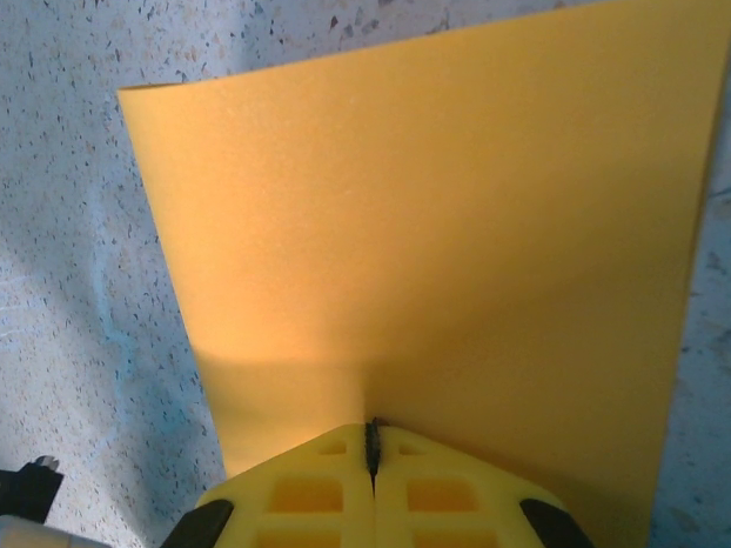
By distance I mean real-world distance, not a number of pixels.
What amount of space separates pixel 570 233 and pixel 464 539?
43 mm

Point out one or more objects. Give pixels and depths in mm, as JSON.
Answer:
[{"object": "flat paper", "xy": [437, 226], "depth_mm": 74}]

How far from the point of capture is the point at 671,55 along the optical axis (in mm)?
52

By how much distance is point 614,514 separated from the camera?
0.067 meters

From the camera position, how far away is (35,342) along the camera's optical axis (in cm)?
23.8

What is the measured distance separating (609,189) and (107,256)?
0.161 m

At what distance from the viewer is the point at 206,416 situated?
137 millimetres

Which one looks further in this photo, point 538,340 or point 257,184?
point 257,184

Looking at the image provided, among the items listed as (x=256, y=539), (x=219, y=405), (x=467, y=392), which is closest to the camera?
(x=256, y=539)

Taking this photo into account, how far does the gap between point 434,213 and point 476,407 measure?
3.4cm

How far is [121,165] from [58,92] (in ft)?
0.169

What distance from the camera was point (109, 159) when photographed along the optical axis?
0.489 ft

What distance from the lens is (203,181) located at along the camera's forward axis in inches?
3.97

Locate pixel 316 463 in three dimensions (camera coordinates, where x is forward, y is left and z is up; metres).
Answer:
(0.073, 0.008, -0.030)

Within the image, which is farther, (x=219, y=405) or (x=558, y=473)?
(x=219, y=405)

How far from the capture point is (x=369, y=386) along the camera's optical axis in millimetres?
90

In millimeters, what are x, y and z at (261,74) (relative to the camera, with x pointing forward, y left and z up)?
(85, 19, 37)

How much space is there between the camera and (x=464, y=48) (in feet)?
0.212
